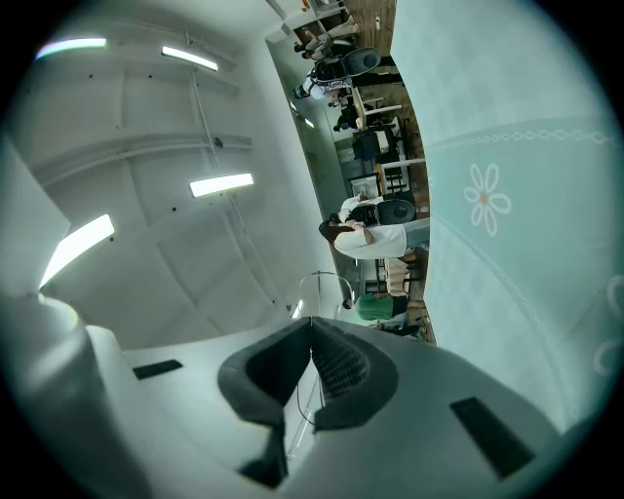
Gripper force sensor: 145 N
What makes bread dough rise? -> Yeast
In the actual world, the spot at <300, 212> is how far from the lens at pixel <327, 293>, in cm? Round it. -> 262 cm
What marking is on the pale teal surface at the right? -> It has a white outlined flower with an orange-tan center.
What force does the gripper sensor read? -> 145 N
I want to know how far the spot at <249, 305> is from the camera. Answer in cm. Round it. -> 306 cm
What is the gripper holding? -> Nothing that can be seen
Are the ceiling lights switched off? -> No, they're on
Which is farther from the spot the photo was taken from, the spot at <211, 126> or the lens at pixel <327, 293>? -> the lens at pixel <327, 293>
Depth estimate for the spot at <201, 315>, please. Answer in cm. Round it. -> 207 cm
